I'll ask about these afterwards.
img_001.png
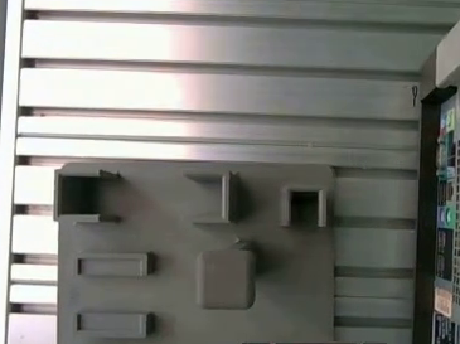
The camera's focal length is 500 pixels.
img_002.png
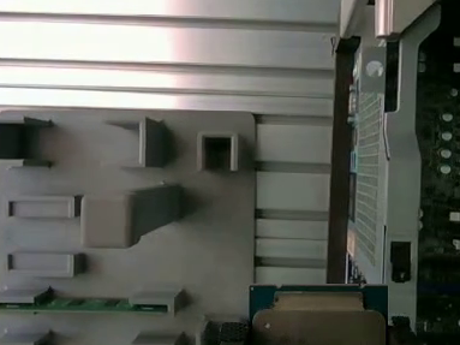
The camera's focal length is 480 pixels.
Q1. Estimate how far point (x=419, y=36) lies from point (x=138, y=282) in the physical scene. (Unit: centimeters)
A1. 29.3 cm

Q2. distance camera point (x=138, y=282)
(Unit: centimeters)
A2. 41.0 cm

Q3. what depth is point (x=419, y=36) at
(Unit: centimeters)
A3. 23.4 cm

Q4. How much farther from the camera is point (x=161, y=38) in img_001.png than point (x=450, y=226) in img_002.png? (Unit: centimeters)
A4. 6.4 cm

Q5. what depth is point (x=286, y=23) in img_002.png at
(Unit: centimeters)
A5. 39.8 cm

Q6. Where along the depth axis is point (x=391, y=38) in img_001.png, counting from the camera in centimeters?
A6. 40.2 cm

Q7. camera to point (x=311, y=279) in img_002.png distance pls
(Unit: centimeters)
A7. 39.8 cm

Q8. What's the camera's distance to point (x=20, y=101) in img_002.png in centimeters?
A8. 42.8 cm

